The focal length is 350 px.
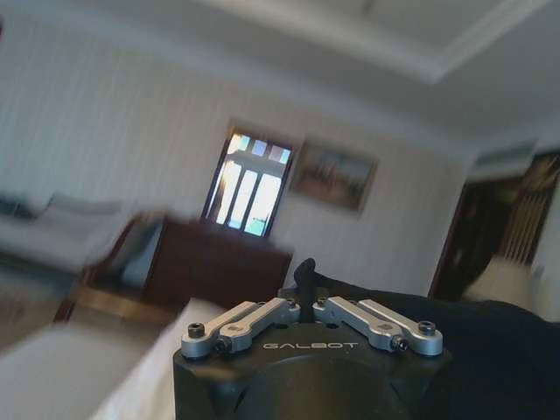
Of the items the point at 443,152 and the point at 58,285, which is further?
the point at 443,152

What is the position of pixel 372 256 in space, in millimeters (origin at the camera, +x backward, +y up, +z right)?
(-3520, -441, 933)

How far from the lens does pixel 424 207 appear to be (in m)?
3.59

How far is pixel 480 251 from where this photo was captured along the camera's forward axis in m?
3.20

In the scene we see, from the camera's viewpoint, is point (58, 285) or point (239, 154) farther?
point (239, 154)

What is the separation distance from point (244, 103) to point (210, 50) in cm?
55.7

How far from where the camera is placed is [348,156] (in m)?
3.46

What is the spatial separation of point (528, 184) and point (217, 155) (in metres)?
2.65

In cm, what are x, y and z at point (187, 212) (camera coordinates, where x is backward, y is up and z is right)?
(-331.6, 1.3, -89.3)

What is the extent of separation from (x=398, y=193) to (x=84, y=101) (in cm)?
319.3

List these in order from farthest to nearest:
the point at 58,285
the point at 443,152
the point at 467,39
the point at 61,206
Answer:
the point at 443,152, the point at 61,206, the point at 58,285, the point at 467,39

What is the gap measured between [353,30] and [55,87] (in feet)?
9.02

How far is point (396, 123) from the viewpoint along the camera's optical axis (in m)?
3.43

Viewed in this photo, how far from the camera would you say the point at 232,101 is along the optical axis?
3352 mm

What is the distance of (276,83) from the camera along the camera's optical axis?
330.4 centimetres

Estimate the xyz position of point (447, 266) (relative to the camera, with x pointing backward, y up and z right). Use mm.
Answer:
(-3445, -531, 1672)

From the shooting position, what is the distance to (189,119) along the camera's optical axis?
10.837ft

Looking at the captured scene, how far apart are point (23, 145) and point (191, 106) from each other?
1.63m

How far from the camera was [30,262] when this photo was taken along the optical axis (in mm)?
2559

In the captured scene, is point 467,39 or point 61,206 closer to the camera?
point 467,39

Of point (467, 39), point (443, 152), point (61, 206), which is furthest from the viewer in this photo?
point (443, 152)

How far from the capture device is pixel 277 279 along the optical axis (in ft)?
9.80

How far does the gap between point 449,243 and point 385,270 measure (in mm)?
692
